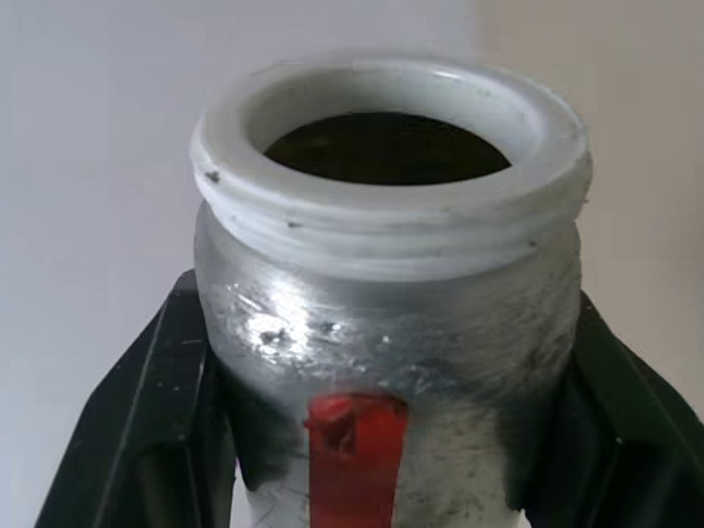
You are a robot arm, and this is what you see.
Checking: how far is the jar at pixel [388, 328] from my camera right now, in cm? 5.6cm
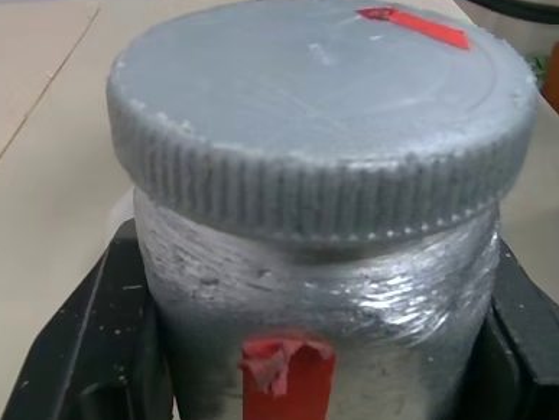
Checking: how far is pixel [174, 248] from my camera right now, in cm? 6.0cm
